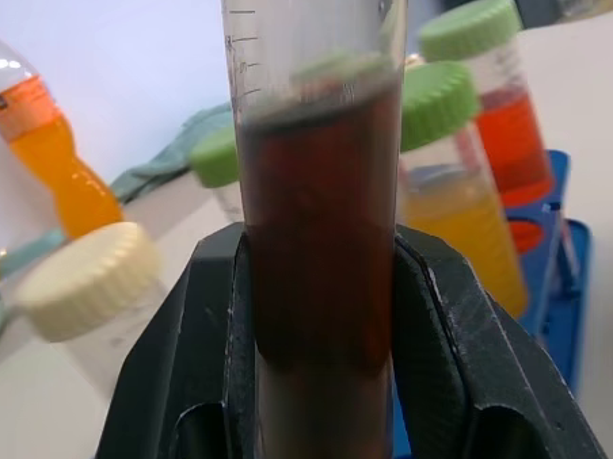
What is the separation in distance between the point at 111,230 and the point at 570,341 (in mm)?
161

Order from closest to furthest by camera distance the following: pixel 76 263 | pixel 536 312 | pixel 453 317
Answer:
pixel 453 317, pixel 76 263, pixel 536 312

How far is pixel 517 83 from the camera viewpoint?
20.9 centimetres

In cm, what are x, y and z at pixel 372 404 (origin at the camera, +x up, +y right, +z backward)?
(-2.9, 1.1, -9.1)

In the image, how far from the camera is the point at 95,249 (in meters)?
0.143

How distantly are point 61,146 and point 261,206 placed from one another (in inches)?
19.91

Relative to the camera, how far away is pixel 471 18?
193 millimetres

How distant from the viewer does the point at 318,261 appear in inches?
3.07

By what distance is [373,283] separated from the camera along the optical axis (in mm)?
82

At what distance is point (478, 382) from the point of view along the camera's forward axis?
2.39 inches

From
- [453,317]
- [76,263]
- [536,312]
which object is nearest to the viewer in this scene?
[453,317]

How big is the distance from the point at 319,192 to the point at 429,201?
3.38 inches

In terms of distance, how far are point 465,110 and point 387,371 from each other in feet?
0.267

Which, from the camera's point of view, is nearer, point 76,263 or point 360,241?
point 360,241

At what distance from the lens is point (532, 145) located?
0.216 m

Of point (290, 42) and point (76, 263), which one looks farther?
point (76, 263)

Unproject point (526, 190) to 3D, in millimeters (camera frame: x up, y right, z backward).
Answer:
(16, 88, -219)

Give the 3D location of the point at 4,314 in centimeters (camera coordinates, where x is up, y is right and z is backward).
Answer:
(-7.5, -26.2, -45.3)

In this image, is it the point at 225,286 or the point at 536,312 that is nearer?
the point at 225,286

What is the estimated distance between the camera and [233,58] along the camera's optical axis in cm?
7.6

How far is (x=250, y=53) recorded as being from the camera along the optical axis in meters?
0.073
